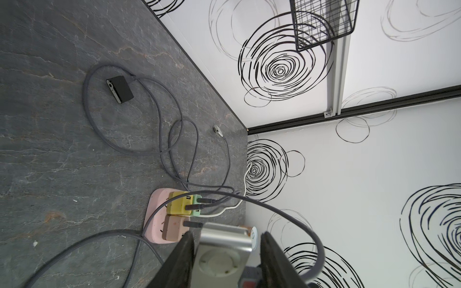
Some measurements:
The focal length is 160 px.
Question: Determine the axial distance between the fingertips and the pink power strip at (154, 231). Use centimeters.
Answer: ~13.7 cm.

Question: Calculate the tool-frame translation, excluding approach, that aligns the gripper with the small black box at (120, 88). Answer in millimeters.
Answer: Left by 194 mm and up by 43 mm.

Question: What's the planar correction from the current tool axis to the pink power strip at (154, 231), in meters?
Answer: Left by 0.136 m and down by 0.179 m.

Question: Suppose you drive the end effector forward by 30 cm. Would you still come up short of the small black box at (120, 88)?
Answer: Nope.

